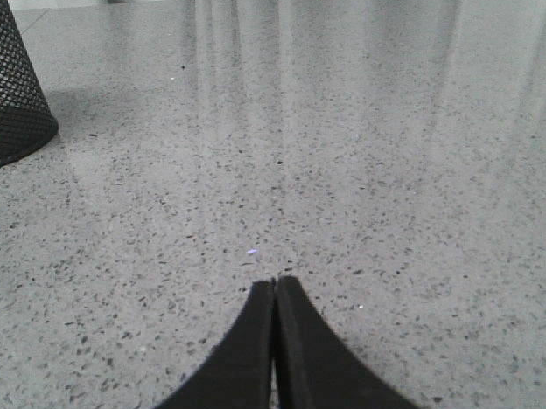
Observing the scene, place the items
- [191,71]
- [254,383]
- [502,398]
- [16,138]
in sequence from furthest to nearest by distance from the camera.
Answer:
[191,71], [16,138], [502,398], [254,383]

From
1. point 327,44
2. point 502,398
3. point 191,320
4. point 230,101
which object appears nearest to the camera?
point 502,398

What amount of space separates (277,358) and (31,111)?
243 mm

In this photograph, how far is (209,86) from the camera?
334 millimetres

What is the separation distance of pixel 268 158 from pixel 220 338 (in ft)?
0.392

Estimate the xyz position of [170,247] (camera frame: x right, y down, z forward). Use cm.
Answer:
(-4.6, 1.9, 19.4)

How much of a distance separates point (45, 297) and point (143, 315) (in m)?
0.043

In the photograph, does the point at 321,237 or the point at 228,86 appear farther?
the point at 228,86

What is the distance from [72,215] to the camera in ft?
0.709

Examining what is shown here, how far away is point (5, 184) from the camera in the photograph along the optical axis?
0.240 m

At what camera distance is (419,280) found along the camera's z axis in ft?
0.567

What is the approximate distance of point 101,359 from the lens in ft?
0.500

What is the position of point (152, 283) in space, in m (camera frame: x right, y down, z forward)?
(-0.050, 0.033, 0.178)

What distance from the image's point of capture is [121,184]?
235 millimetres

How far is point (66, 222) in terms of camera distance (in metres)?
0.212

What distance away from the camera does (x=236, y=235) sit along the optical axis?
198mm

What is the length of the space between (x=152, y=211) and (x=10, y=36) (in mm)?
137

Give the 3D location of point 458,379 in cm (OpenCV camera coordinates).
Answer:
(6.0, 5.7, 14.0)

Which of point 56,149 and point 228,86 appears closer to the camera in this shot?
point 56,149

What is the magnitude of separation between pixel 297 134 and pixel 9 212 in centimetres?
16.4

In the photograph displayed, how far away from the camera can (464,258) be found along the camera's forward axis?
0.593 feet

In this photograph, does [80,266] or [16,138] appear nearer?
[80,266]

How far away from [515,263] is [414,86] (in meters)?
0.178
